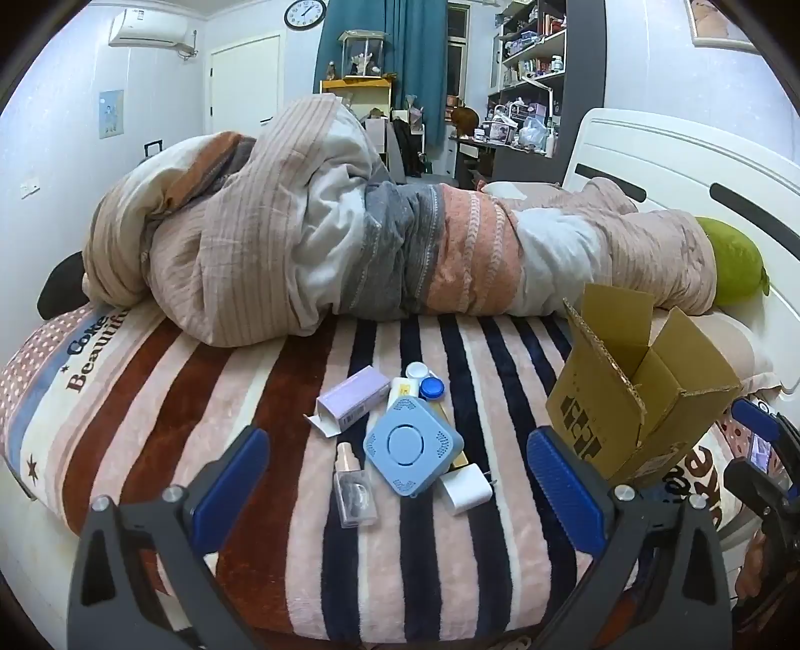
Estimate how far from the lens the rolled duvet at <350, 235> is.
356 mm
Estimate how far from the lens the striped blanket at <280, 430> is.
329 mm
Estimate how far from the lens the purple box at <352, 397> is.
348 mm
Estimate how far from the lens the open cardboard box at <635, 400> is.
172 mm
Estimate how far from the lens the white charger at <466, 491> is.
267 mm
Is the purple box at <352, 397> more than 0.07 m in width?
Nope
